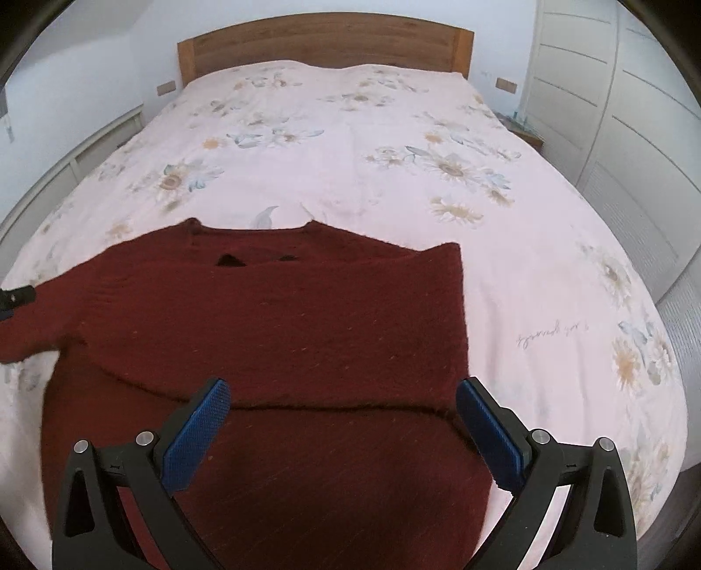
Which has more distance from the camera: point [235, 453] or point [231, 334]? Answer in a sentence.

Point [231, 334], it's more distant.

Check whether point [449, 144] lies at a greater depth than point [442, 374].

Yes

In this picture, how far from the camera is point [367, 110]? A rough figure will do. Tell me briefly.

Somewhere near 717 mm.

